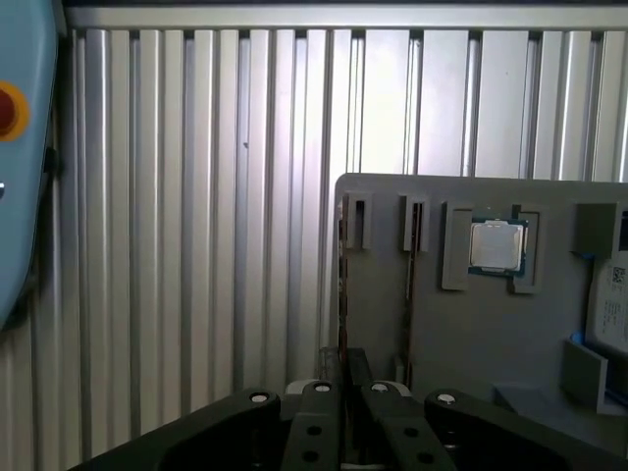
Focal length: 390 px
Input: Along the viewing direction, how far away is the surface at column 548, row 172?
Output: approx. 259mm
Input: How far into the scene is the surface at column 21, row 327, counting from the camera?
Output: approx. 293mm
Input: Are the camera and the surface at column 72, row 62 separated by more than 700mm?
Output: no
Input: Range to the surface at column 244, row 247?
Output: approx. 276mm
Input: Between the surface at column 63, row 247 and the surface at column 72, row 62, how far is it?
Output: approx. 135mm
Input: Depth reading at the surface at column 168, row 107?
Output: approx. 273mm
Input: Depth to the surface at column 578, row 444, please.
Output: approx. 81mm
